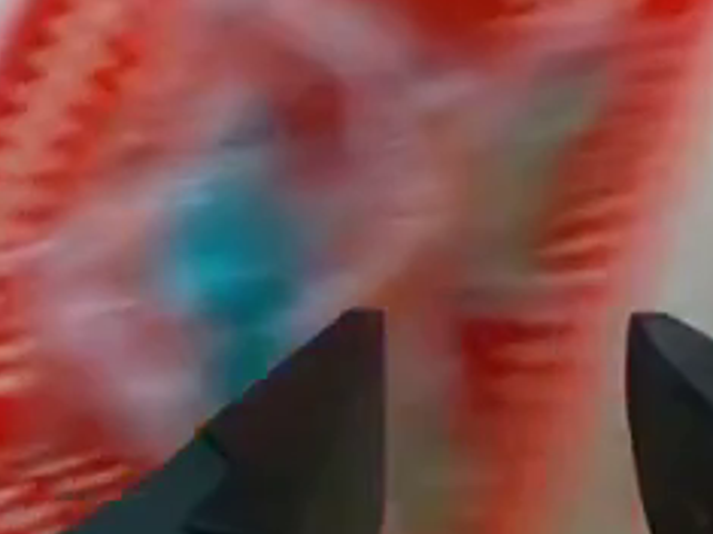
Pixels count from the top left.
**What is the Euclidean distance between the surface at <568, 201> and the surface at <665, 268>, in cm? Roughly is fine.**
Approx. 4cm.

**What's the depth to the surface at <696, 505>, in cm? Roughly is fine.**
Approx. 9cm.

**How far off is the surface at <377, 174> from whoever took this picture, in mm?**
Approx. 176mm.

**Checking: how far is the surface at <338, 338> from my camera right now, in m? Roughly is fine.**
Approx. 0.10m.

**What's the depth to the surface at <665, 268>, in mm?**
Approx. 203mm.

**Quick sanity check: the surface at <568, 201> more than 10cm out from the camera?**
Yes.

